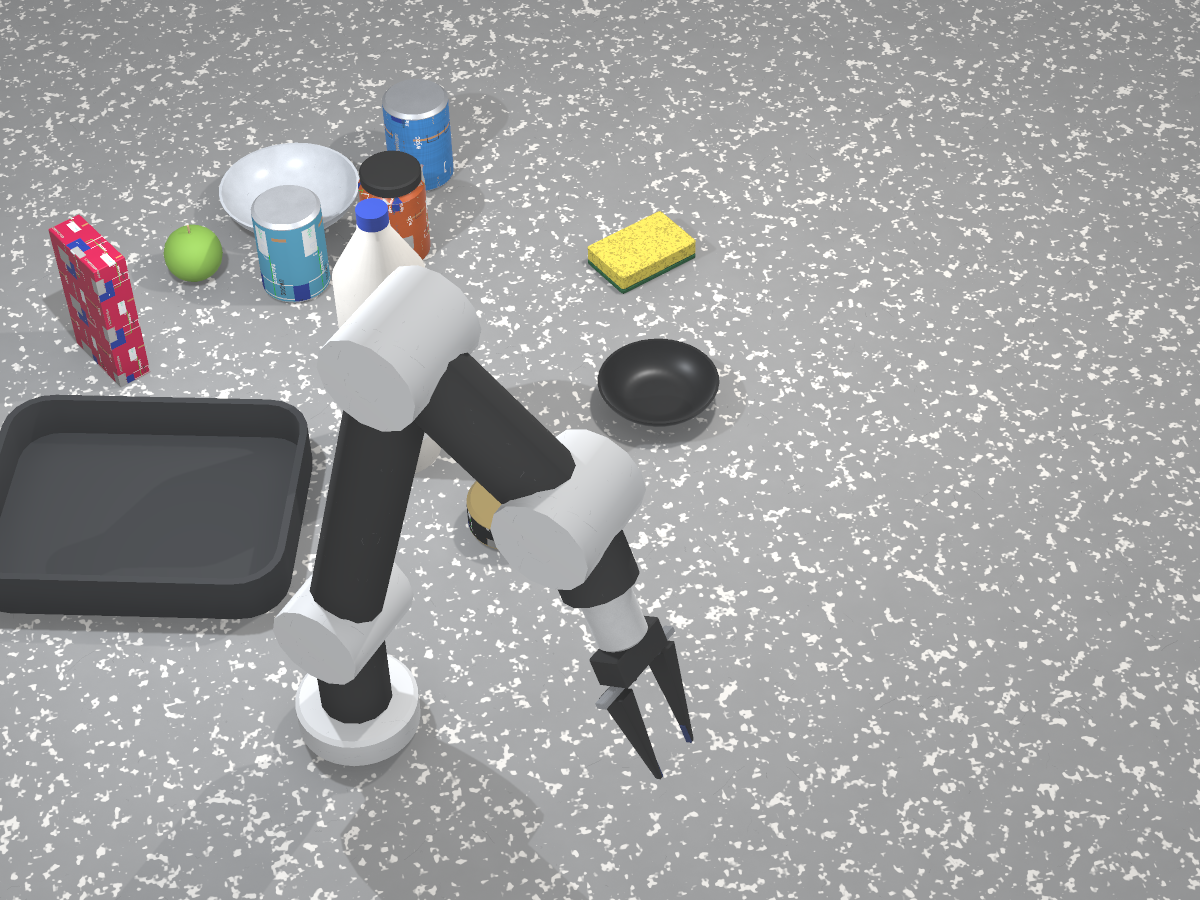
The can at (x=420, y=127) appears at a camera distance of 246 cm.
The range from the camera to the bowl at (x=658, y=382) is 230 cm.
The estimated depth of the jar at (x=400, y=195) from the camera is 236 cm.
The box at (x=100, y=300) is at a depth of 222 cm.
Point (x=510, y=432) is at a depth of 162 cm.
